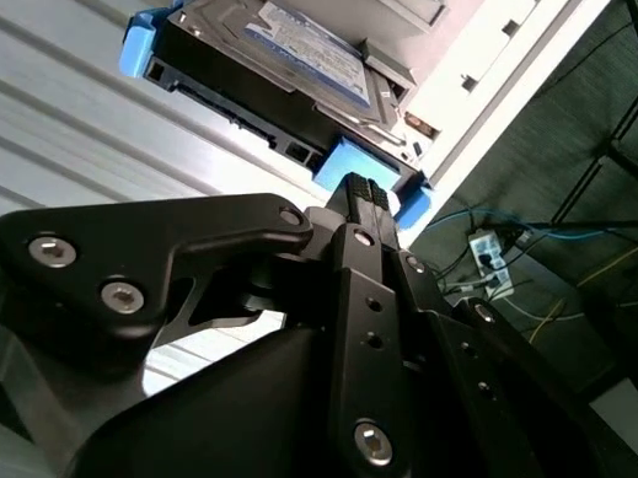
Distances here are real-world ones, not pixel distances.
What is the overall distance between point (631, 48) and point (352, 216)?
48.78 inches

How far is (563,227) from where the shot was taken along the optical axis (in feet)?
3.75

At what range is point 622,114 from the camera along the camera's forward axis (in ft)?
3.78

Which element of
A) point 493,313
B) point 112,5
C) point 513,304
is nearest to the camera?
point 493,313

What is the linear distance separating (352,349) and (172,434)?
0.03 metres

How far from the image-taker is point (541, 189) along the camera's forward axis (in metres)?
1.26

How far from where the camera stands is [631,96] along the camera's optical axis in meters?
1.13

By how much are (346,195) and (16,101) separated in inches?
11.19

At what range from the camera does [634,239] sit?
1.30m

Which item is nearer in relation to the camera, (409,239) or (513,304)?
(409,239)

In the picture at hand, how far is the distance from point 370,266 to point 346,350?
0.04 m

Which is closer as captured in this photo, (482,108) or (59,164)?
(482,108)

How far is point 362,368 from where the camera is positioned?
0.08 m

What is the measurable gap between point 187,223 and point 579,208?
4.495 ft

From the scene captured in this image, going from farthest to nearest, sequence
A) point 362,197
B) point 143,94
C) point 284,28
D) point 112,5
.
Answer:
point 143,94 > point 112,5 > point 284,28 > point 362,197

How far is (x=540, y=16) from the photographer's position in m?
0.29

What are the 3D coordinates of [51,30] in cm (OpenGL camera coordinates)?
(-16.6, 13.0, -30.2)

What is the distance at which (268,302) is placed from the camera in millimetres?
112

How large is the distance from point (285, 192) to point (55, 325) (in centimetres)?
29.4

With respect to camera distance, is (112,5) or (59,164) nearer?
(112,5)

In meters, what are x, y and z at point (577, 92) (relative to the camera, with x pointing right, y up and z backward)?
(0.610, 0.346, -1.128)

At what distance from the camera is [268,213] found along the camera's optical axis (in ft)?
0.36

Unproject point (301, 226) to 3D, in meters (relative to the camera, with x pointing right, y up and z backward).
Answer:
(-0.004, 0.003, -0.113)
